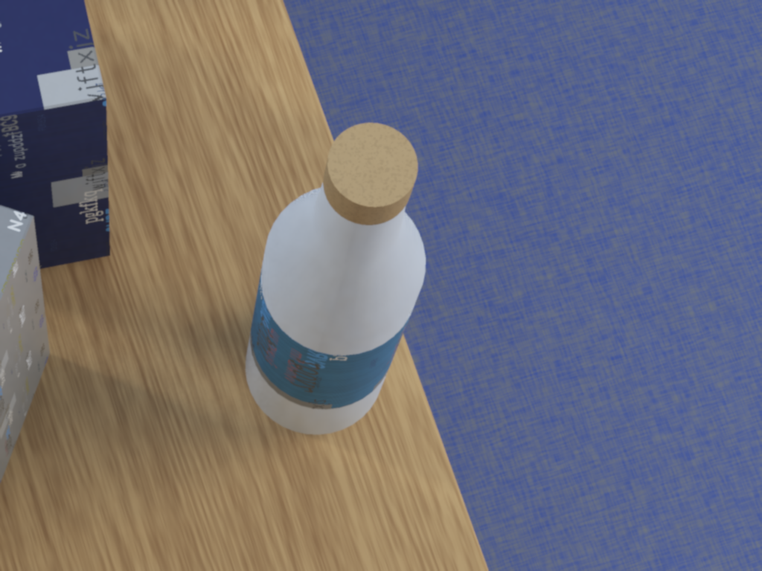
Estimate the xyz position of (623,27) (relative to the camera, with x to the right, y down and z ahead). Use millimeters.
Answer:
(207, -220, 1800)

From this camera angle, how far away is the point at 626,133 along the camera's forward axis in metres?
1.767

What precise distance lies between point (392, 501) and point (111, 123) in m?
0.211

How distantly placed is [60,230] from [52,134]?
0.331 feet

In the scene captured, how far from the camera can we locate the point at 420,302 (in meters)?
1.697

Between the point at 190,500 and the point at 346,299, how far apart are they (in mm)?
170

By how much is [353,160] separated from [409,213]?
1.029m

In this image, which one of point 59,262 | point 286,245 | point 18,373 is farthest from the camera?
point 59,262

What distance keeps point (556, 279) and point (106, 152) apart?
946 millimetres

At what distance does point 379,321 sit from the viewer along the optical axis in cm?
76.9

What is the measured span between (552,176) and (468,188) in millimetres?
72

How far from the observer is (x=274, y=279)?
770 millimetres

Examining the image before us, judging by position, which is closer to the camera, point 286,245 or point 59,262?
point 286,245

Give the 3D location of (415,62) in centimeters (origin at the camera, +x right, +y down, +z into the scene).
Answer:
(2.9, -18.8, 176.7)

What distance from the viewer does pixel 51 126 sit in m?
0.770

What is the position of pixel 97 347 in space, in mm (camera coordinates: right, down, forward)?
(-121, 27, 902)

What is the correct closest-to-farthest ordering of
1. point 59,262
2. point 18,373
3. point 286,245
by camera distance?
point 286,245, point 18,373, point 59,262

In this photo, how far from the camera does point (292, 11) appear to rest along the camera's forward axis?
176.9 cm

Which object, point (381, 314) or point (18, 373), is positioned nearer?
point (381, 314)

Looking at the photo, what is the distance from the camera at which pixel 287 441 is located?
898 mm

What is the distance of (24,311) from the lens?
79.4 centimetres

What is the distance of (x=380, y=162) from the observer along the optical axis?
0.694 m

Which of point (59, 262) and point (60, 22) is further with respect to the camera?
point (59, 262)
